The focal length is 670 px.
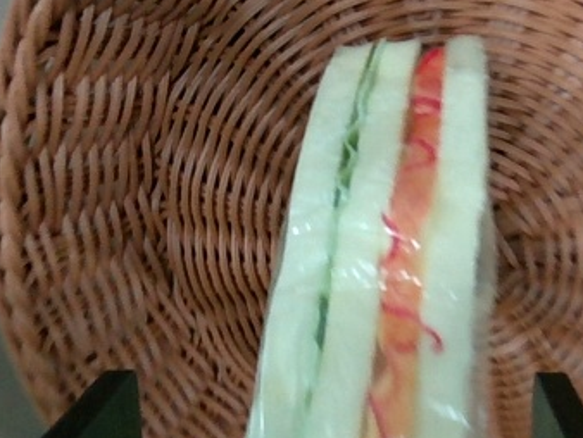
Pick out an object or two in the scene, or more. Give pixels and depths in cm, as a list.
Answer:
- sandwich [378,347]: 15.4 cm

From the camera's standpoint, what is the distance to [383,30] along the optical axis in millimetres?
209

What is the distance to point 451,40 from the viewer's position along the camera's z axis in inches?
7.34

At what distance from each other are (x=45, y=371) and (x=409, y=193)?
14.1cm

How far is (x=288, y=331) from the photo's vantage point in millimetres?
163

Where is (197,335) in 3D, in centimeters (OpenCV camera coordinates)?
(-3.5, 4.4, 26.6)

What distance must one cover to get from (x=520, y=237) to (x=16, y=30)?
6.47 inches

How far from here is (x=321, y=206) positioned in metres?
0.174

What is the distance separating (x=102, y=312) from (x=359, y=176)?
121 millimetres

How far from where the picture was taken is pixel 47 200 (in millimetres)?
227

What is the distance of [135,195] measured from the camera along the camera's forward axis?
0.817 feet

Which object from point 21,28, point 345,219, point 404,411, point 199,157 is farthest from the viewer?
point 199,157

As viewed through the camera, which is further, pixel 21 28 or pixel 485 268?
pixel 21 28

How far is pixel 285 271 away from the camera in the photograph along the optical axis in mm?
170

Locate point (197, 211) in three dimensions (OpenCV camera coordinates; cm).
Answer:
(-3.3, -0.3, 24.8)

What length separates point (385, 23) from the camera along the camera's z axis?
0.207 metres

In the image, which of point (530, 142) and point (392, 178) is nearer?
point (392, 178)
